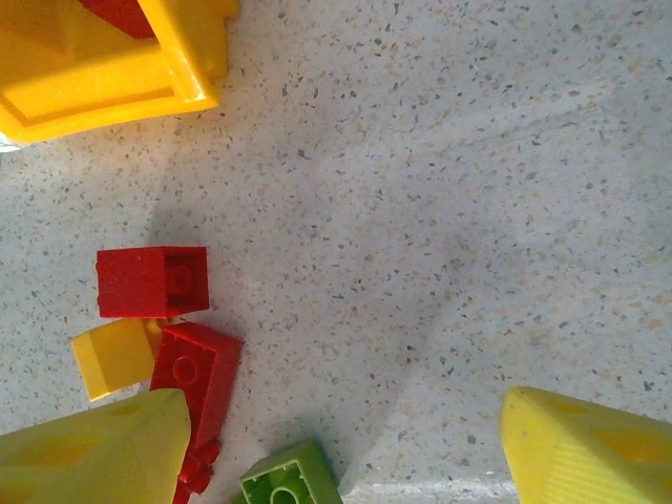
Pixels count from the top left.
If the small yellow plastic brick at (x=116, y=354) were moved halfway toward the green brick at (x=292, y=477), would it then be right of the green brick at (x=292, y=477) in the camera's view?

No

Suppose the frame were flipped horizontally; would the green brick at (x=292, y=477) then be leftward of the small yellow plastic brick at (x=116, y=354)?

Yes

